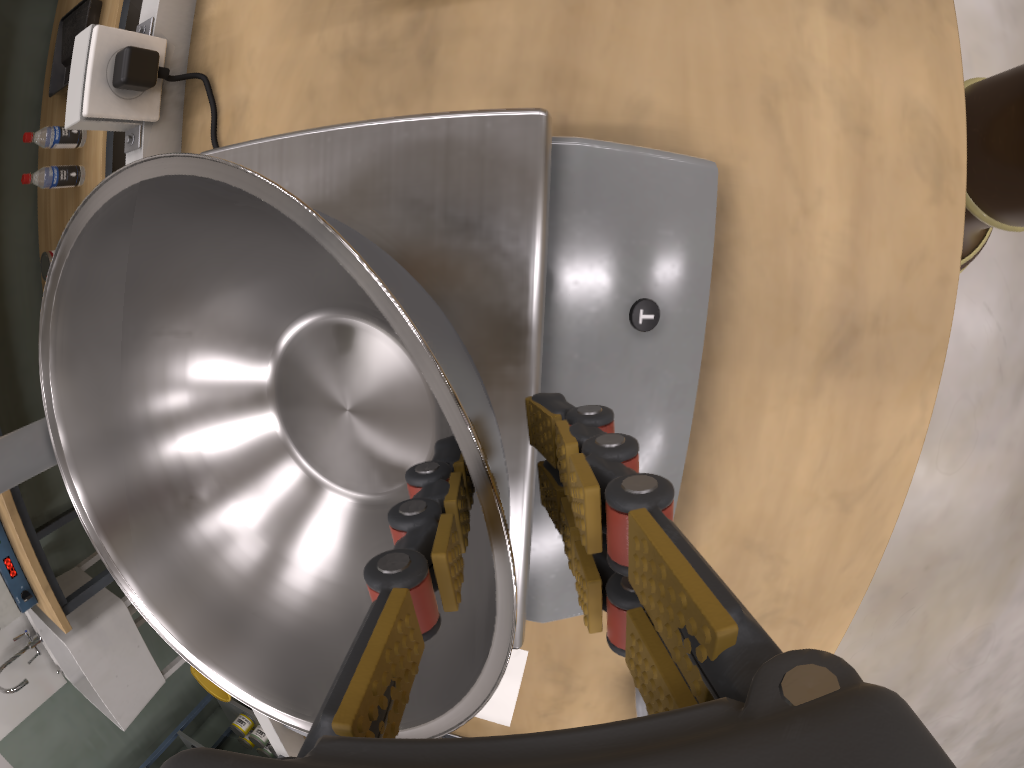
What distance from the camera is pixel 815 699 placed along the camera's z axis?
4.1 centimetres

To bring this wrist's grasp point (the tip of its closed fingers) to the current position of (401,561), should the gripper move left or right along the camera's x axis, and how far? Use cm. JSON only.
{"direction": "left", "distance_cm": 2.4}

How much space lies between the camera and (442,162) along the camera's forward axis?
21.9 centimetres

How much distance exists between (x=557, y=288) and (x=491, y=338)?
4.1 centimetres

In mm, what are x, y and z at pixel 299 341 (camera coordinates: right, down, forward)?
(-122, -24, 267)

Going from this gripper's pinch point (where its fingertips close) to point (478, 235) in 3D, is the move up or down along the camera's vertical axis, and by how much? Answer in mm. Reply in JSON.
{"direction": "up", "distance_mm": 100}

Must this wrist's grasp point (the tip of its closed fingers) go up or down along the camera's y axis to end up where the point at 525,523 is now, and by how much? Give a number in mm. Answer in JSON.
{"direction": "down", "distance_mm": 46}

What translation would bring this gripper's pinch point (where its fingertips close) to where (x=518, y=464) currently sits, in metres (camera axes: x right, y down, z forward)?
(0.004, 0.011, 0.089)

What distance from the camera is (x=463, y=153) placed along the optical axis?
0.215 m

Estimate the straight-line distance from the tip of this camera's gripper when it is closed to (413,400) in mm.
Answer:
107

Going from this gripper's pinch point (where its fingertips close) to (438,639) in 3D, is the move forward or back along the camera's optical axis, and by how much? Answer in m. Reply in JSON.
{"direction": "forward", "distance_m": 0.043}

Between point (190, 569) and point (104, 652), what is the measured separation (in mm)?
1968

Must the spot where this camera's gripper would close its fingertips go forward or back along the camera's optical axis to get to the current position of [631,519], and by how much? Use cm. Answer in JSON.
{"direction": "back", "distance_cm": 7.4}

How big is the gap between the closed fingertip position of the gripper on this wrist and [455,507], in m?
0.036

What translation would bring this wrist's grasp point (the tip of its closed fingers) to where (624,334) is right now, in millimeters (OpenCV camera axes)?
(60, -57, 92)

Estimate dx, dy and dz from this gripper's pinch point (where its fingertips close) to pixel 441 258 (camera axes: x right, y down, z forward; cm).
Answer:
(-3.3, -9.1, 6.7)

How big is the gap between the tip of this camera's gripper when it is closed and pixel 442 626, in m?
0.102

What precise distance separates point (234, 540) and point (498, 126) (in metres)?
0.278

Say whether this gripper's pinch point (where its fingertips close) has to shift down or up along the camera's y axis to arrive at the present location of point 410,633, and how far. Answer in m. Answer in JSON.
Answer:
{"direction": "down", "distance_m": 0.021}

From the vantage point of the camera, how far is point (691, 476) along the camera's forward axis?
0.342 metres
